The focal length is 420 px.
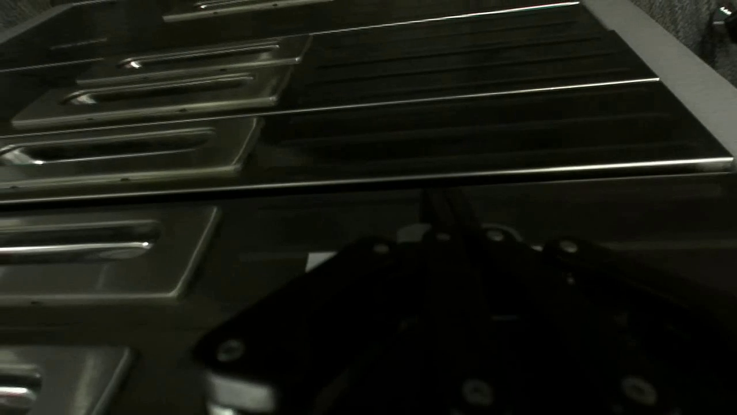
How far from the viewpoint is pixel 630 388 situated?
71 millimetres

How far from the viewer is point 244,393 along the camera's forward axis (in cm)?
7.9

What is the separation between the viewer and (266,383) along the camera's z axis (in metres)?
0.079
